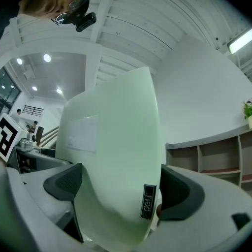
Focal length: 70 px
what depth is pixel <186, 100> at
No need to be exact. roughly 30 inches
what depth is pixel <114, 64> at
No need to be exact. roughly 56 inches
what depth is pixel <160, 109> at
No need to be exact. roughly 45 inches
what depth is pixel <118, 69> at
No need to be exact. roughly 60 inches
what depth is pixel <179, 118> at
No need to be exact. roughly 32 inches
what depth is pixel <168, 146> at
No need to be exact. roughly 30 inches
